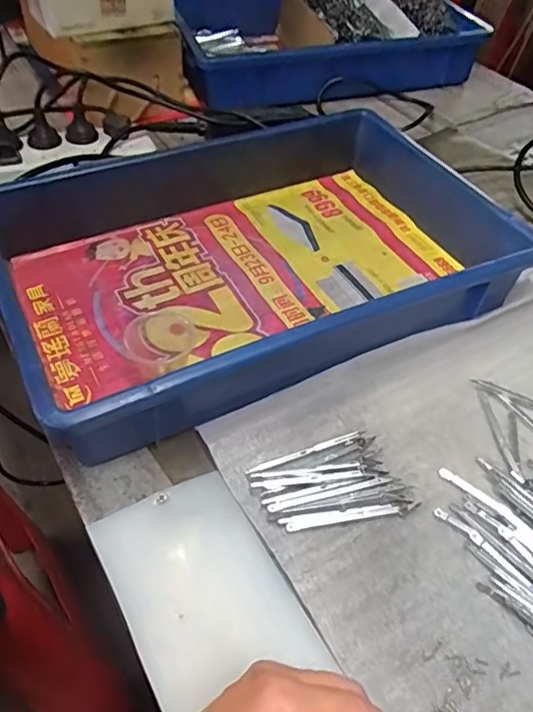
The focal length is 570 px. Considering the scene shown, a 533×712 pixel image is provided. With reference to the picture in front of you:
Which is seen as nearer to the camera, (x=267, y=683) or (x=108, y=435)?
(x=267, y=683)

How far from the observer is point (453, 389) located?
0.464 m

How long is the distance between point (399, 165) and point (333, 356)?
0.300 m

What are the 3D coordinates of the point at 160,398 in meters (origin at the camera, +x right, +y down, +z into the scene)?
(-0.068, 0.027, 0.364)

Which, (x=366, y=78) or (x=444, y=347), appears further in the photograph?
(x=366, y=78)

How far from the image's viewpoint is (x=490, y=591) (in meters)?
0.352

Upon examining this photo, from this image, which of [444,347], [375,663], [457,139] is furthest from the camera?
[457,139]

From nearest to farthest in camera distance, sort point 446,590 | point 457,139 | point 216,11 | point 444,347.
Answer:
point 446,590, point 444,347, point 457,139, point 216,11

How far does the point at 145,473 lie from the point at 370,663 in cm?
19.2

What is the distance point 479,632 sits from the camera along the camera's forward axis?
0.337 metres

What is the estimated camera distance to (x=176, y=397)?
37.1 cm

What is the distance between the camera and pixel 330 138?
63.1 centimetres

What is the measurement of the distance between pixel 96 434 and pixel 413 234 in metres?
0.391

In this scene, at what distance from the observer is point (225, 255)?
56.4 centimetres

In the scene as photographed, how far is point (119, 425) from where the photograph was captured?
36.3 cm

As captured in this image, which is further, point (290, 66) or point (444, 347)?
point (290, 66)

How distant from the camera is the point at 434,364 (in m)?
0.481

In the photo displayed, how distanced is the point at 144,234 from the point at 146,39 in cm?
27.1

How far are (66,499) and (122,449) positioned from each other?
753 millimetres

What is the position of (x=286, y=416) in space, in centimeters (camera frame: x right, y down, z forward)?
(1.5, 4.6, 42.6)

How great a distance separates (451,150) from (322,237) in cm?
27.4

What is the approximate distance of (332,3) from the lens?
79.9 centimetres

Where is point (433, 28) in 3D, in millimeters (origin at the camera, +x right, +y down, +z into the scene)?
(221, -431, 766)
